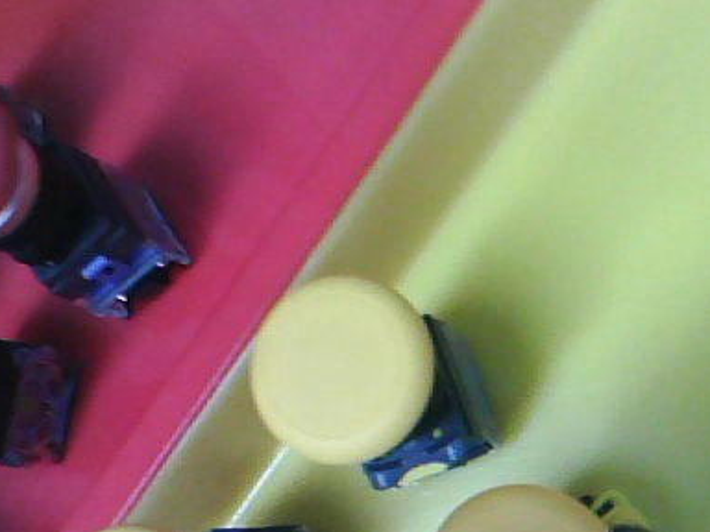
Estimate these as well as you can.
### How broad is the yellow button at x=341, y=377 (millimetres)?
around 38 millimeters

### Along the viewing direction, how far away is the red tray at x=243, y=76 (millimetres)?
around 289 millimeters

